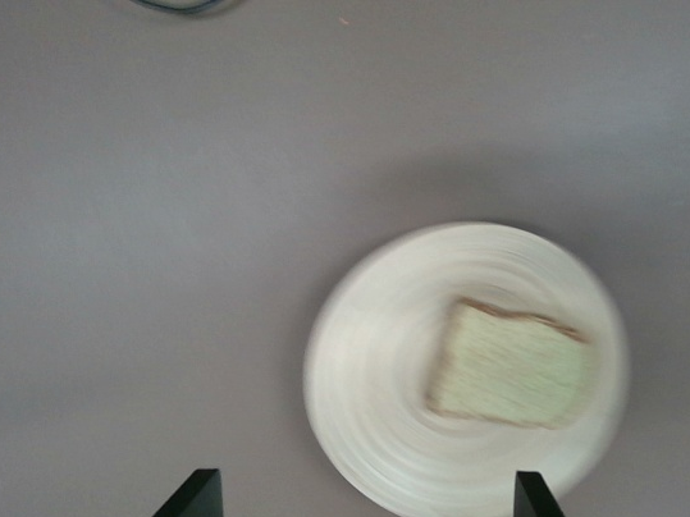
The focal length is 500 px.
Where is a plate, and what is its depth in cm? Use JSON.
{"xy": [370, 411], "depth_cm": 48.1}
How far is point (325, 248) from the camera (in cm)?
46.7
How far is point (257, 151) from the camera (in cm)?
43.6
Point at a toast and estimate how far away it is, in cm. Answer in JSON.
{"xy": [511, 381], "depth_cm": 47.5}
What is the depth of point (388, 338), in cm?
47.0
